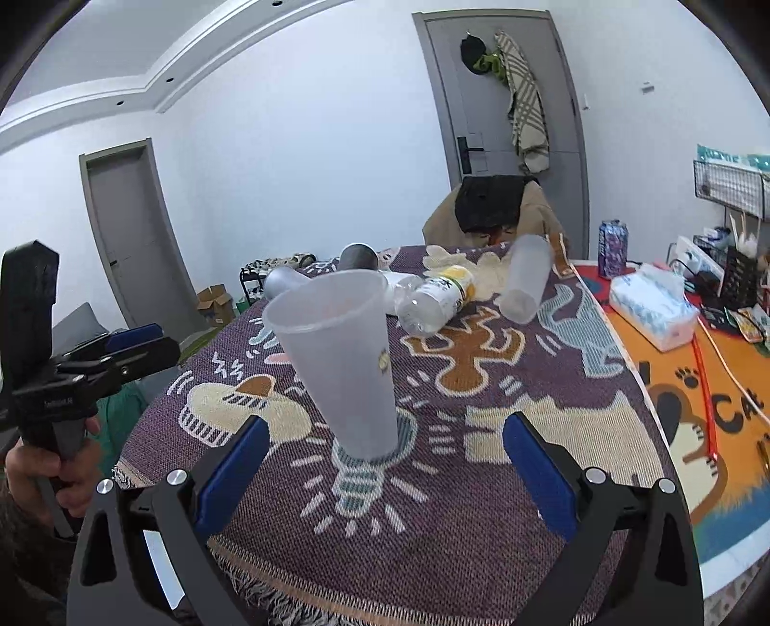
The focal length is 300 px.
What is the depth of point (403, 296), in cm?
43.1
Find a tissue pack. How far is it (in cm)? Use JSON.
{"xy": [637, 296], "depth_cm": 30.1}
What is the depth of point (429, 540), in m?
0.171
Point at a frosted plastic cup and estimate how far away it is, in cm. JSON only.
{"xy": [330, 327], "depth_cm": 15.9}
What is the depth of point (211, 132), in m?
1.685
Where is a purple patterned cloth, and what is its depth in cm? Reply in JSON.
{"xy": [437, 533], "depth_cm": 17.4}
